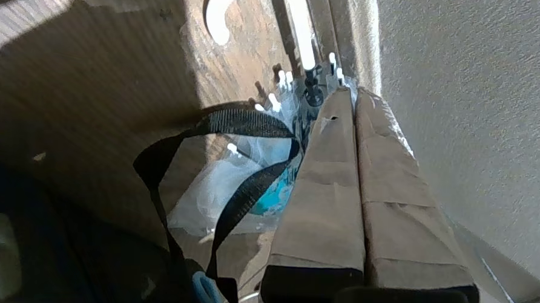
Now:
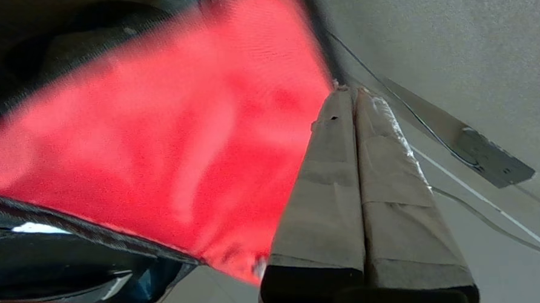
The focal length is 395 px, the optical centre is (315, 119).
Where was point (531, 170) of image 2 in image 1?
out of view
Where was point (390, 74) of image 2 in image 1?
[467, 220]
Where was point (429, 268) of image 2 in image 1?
on the gripper
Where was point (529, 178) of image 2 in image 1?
out of view
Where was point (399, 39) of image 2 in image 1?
[503, 193]
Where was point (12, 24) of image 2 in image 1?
[126, 127]
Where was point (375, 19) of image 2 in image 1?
[478, 170]
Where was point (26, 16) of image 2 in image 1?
[142, 121]
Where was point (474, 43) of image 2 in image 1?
out of view
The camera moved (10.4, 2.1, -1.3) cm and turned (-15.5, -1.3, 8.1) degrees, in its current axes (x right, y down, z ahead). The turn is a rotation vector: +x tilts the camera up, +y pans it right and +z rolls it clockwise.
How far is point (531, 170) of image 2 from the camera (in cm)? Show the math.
In image 1: out of view, so can't triangulate
Estimated depth ≈ 41.9 cm
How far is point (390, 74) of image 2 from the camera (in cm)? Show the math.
In image 1: (467, 220)
Lens distortion: small
Without the rotation = (467, 220) rotated by (15.5, 1.3, -8.1) degrees = (479, 89)
Shift in x = 479 - 390 = 89 px
Pixels from centre = 479 - 315 = 164 px
Depth = (focal length × move right - pixels from centre × move ahead) / shift = (395 × 10.4 - 164 × (-1.3)) / 89 = (4108 - (-213.2)) / 89 = 4321.2 / 89 = 48.6 cm
